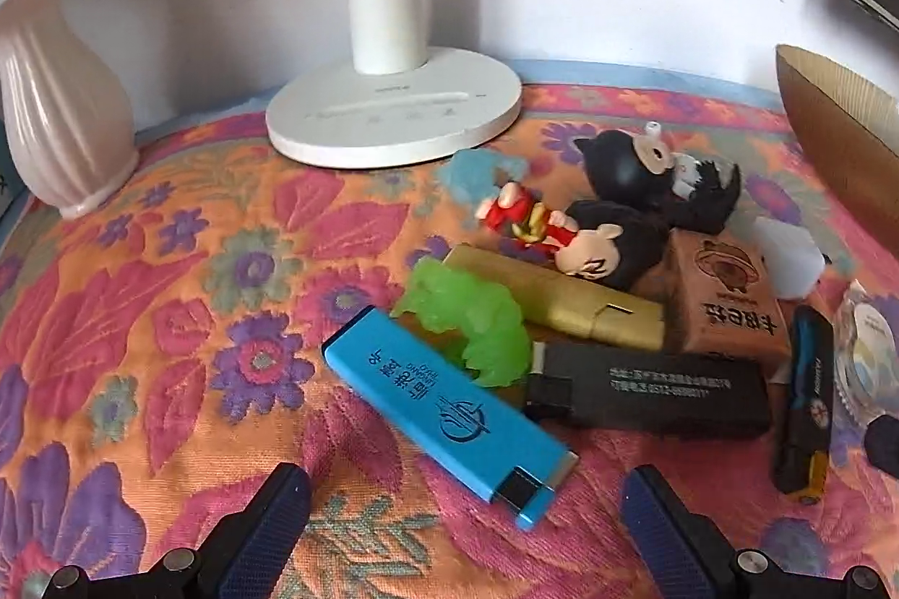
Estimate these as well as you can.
Planning a pinch grasp on the blue lighter seen at (446, 415): how wide is it?
Answer: About 24 mm.
Estimate the camera's range to the black lighter seen at (656, 394).
Answer: About 122 mm.
In terms of distance to the camera, which is greater: the flowered cloth seen at (107, 329) or the green translucent toy seen at (475, 321)?
Answer: The flowered cloth.
Which of the blue lighter seen at (446, 415) and the gold lighter seen at (562, 300) is at the greater distance from the camera?
Answer: The gold lighter.
camera to the brown box seen at (732, 307) distance pls
Answer: About 131 mm.
